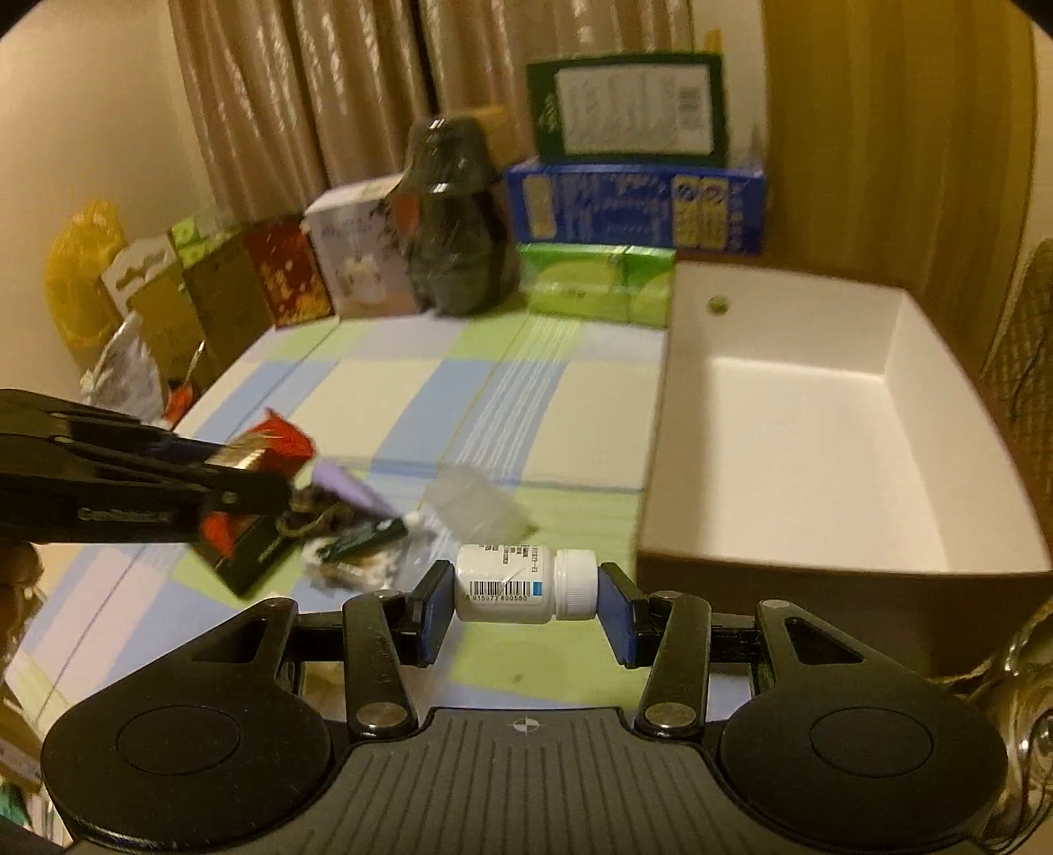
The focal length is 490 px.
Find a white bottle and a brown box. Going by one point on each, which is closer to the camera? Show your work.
White bottle: at (502, 583), depth ~ 13.9 cm
Brown box: at (831, 467), depth ~ 35.8 cm
Comparison: 13.9 < 35.8
Closer to the camera: white bottle
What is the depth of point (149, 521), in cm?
12.2
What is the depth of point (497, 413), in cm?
47.6
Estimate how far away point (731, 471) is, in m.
0.374
